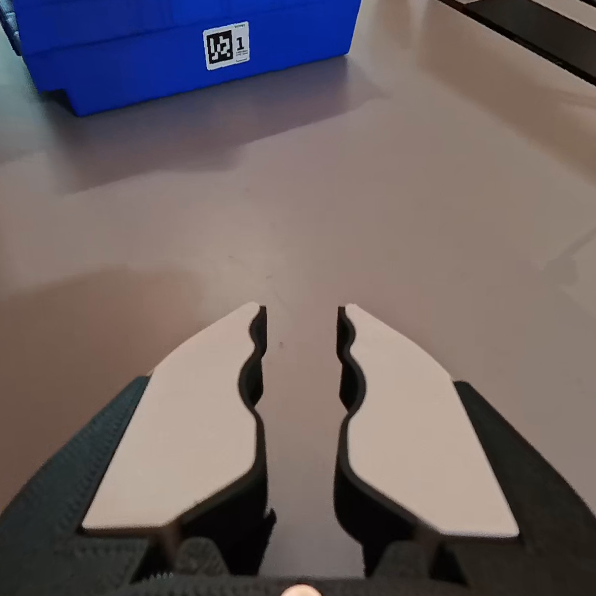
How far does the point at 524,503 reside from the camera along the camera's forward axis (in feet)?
0.21

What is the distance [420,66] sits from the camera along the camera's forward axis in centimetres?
42.6

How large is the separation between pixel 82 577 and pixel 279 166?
0.977ft

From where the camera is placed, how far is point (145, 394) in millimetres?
89

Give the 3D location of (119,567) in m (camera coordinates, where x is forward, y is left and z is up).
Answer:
(0.056, 0.026, -0.039)

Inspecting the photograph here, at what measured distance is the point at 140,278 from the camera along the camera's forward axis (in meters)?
0.25

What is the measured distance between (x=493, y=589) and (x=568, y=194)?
342mm

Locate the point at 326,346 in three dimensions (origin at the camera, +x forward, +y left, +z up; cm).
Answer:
(22.5, -1.6, -2.8)

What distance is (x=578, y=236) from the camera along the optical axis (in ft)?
0.95

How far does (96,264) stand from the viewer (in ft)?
0.82

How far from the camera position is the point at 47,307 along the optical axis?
0.755 ft

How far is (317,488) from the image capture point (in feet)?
0.59

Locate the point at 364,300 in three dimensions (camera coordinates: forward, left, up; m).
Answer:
(0.245, -0.040, -0.003)

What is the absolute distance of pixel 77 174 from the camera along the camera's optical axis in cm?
30.0

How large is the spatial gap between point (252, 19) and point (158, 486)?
1.247 ft
